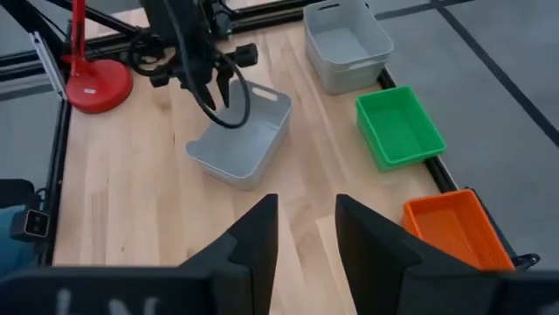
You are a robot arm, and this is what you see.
Report the depth value at the point at (x=421, y=241).
Answer: 6.4 cm.
For the log: distance between the point at (x=226, y=167) and the point at (x=283, y=256)?
Answer: 20.5 cm.
What's the depth to the point at (x=349, y=144)?
Answer: 58.3 cm.
For this image, determine the depth of the point at (x=283, y=256).
Answer: 48.7 cm.
